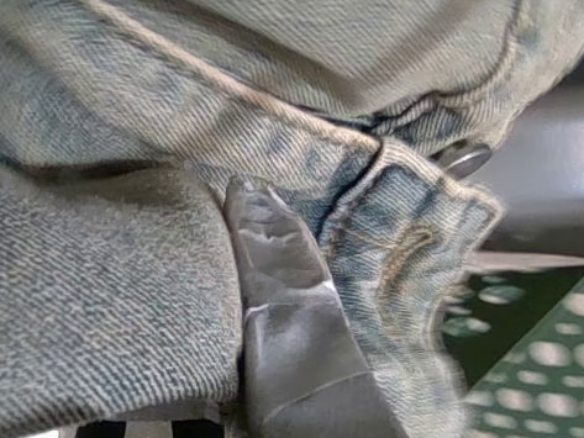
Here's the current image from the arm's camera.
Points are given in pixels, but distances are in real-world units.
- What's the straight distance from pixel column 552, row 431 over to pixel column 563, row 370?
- About 5.3 cm
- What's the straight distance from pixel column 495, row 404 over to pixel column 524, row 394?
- About 2.6 cm
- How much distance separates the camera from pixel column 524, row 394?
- About 62.6 cm
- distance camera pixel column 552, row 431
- About 62.1 cm
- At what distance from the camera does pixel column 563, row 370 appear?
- About 60.0 cm
